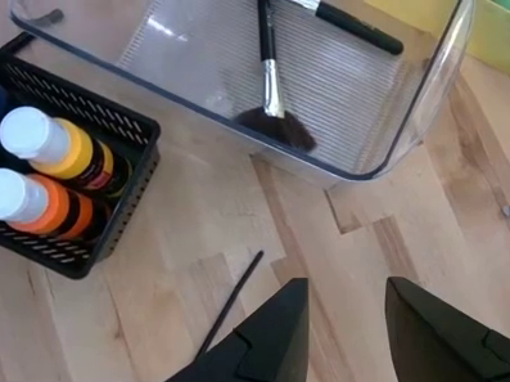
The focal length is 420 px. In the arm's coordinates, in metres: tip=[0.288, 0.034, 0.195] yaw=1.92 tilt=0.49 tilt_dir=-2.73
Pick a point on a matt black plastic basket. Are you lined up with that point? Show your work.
Matt black plastic basket: at (43, 90)
Spot straight below the gripper: (340, 291)
Error right in the image ≈ -0.204 m
Error up in the image ≈ 0.134 m
Image right, in the arm's axes = (cos(yaw), sin(yaw)) = (cos(1.92), sin(1.92)) = (-0.342, 0.940)
Image up, in the arm's axes = (-sin(yaw), cos(yaw)) = (-0.940, -0.342)
Move = error right * image right + error up * image up = -0.204 * (-0.342, 0.940) + 0.134 * (-0.940, -0.342) = (-0.056, -0.238) m
Target = tip + move = (0.288, 0.034) + (-0.056, -0.238) = (0.232, -0.204) m
Distance to move = sqrt((-0.056)^2 + (-0.238)^2) = 0.244 m
Lined up (within 0.02 m)? 0.244 >= 0.02, so no
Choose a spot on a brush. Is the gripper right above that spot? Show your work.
Brush: at (269, 120)
Spot straight below the gripper: (340, 291)
Error right in the image ≈ -0.055 m
Error up in the image ≈ 0.132 m
Image right, in the arm's axes = (cos(yaw), sin(yaw)) = (cos(1.92), sin(1.92)) = (-0.342, 0.940)
Image up, in the arm's axes = (-sin(yaw), cos(yaw)) = (-0.940, -0.342)
Move = error right * image right + error up * image up = -0.055 * (-0.342, 0.940) + 0.132 * (-0.940, -0.342) = (-0.105, -0.097) m
Target = tip + move = (0.288, 0.034) + (-0.105, -0.097) = (0.183, -0.063) m
Distance to move = sqrt((-0.105)^2 + (-0.097)^2) = 0.143 m
Lined up (within 0.02 m)? 0.143 >= 0.02, so no
